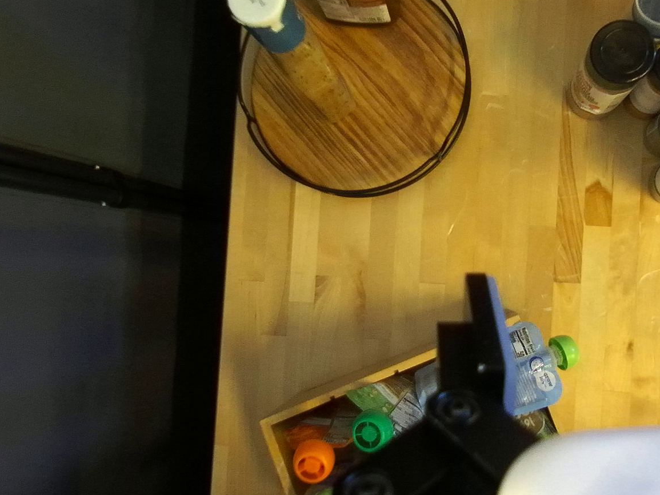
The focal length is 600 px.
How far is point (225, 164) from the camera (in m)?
0.937
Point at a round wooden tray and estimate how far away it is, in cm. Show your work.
Position in the image: (362, 156)
Opposite edges: (351, 26), (367, 195)
Apparent span = √((367 - 351)² + (195 - 26)²) = 170 px
True span ≈ 17.9 cm
Depth = focal length × true span / apparent span = 600 × 17.9 / 170 = 63.2 cm
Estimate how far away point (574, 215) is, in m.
0.630
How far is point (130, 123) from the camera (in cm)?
75.0
